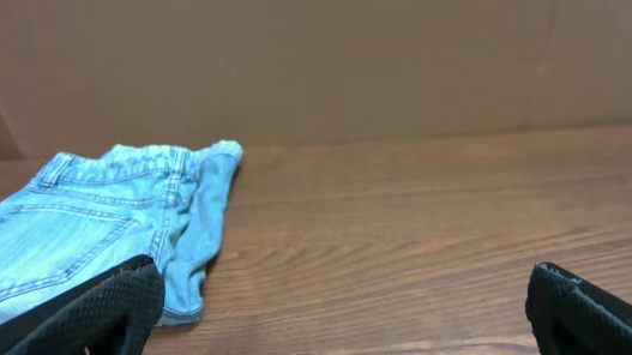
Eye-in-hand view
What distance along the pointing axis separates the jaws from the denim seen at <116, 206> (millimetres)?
284 millimetres
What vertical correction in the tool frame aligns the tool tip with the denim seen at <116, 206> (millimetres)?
185 millimetres down
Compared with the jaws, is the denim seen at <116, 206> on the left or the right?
left
